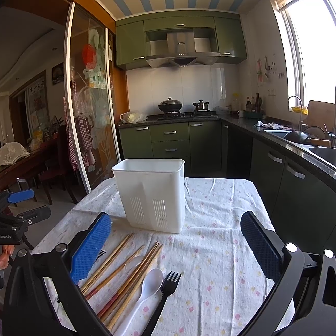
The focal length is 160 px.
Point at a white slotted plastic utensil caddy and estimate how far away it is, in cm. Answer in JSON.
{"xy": [153, 195], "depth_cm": 30.7}
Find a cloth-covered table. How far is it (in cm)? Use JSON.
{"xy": [217, 232], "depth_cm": 32.8}
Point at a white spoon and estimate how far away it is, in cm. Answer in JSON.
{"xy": [147, 289], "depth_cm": 21.6}
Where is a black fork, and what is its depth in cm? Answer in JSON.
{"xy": [164, 292], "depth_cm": 20.5}
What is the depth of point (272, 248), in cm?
6.5
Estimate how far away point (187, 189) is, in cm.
52.4
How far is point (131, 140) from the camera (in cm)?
193.5
